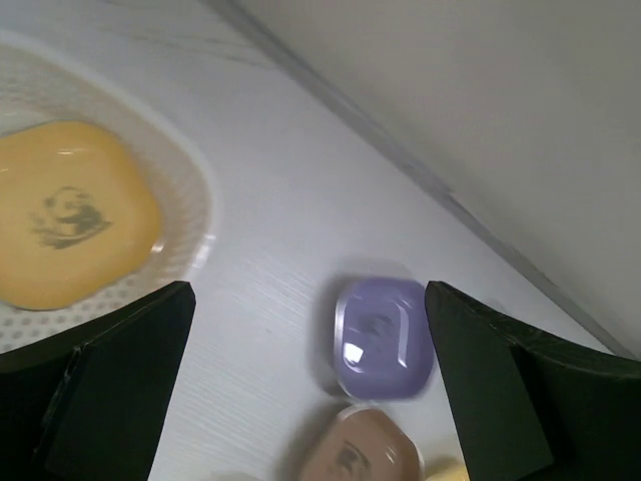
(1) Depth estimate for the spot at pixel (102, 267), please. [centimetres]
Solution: Maybe 34.9 cm.
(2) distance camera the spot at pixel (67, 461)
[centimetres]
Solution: It's roughly 7.8 cm from the lens.
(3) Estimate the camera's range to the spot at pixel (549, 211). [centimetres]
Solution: It's about 50.7 cm away.
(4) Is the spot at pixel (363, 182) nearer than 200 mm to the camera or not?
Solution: No
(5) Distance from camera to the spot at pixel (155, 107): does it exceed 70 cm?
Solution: No
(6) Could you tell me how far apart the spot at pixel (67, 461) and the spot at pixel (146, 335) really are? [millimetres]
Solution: Around 37 mm, point to point.
